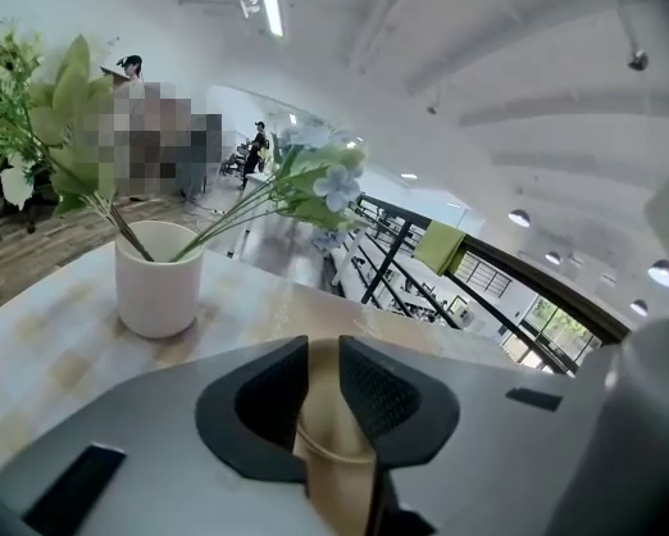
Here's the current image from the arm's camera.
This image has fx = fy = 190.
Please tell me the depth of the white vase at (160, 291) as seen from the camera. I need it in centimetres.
12.2
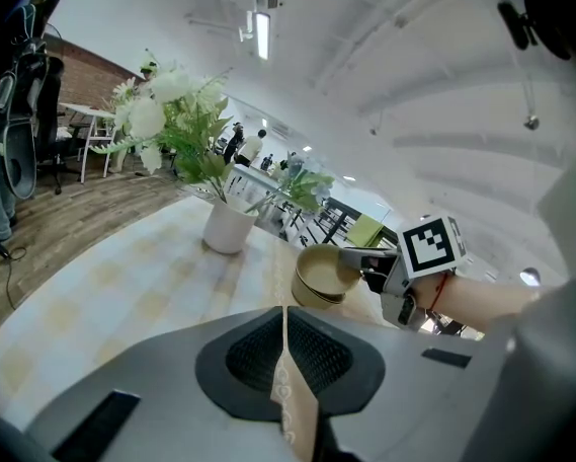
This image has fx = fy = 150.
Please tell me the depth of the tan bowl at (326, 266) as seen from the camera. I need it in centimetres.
28.4
